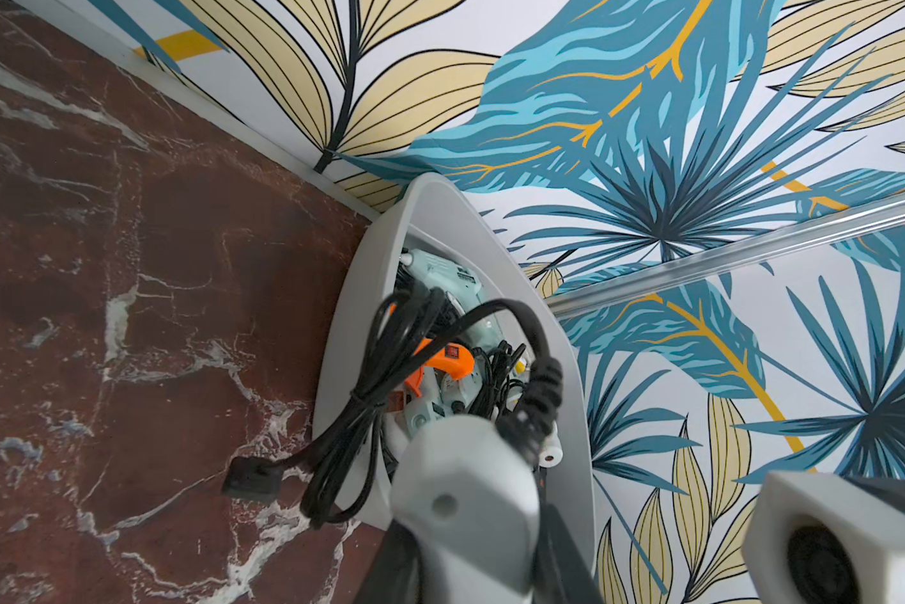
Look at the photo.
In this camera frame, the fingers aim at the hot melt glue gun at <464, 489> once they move up.
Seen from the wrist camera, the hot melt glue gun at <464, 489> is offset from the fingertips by 0.002 m to the left.
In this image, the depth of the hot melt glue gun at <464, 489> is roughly 0.077 m.
